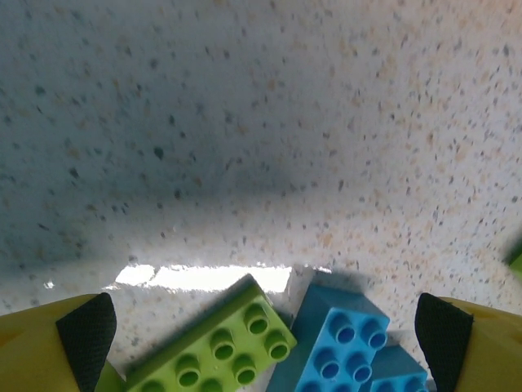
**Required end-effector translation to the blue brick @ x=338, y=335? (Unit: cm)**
3.0 centimetres to the right / 3.5 centimetres down / 2.1 centimetres forward

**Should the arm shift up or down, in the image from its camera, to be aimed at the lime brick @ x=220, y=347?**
down

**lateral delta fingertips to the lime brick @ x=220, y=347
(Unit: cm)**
1.7 centimetres to the left

